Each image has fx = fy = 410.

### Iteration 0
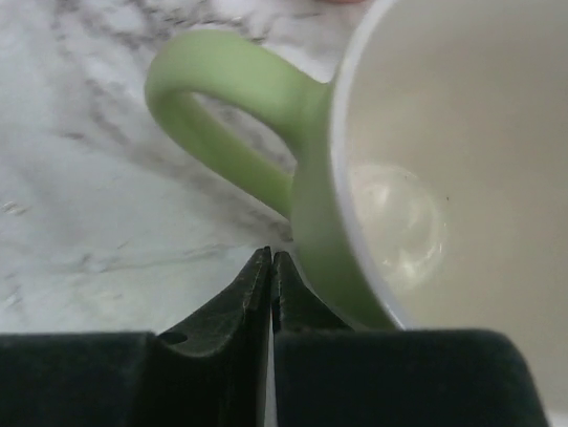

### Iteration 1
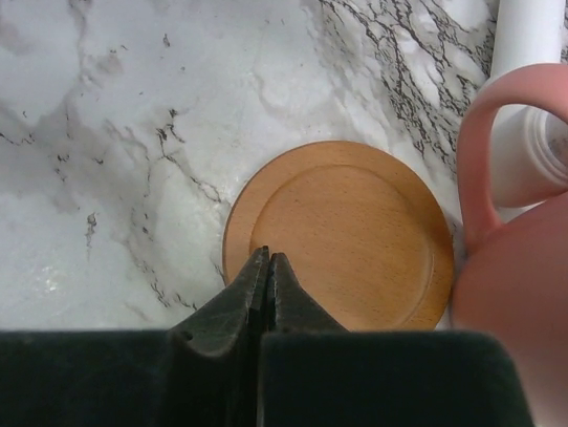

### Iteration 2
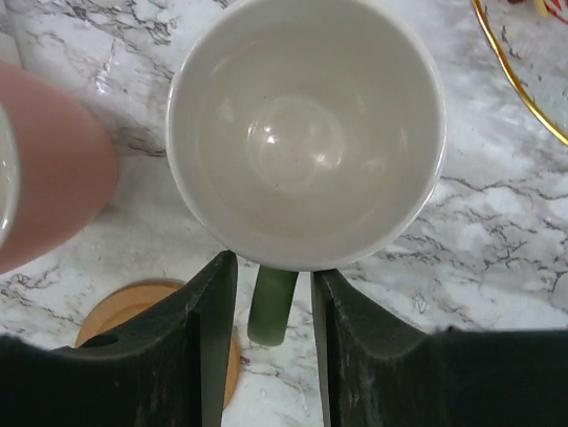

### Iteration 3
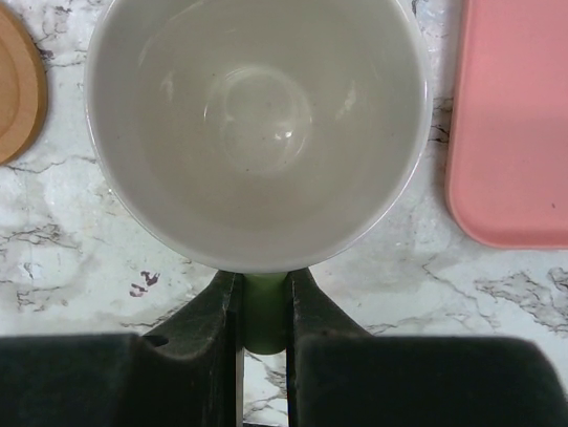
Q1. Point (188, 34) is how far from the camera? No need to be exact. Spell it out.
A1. Eleven centimetres

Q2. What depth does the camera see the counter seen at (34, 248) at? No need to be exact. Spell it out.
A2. Twenty-three centimetres

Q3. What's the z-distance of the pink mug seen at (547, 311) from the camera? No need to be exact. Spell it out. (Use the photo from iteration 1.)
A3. Ten centimetres

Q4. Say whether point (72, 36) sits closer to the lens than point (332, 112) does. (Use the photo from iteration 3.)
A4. No

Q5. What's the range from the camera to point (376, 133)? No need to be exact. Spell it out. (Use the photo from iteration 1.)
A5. Eighteen centimetres

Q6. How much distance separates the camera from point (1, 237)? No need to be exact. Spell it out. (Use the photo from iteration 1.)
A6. Fifteen centimetres

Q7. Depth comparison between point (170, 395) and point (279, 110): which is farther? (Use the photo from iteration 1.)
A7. Point (279, 110)

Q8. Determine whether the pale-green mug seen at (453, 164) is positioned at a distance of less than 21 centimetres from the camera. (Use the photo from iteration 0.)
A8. Yes

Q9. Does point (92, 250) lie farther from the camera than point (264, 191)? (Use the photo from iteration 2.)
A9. Yes

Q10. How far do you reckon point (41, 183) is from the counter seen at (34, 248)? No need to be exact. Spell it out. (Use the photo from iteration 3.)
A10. Four centimetres

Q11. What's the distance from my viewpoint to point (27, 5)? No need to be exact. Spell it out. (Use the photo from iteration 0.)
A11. Sixteen centimetres

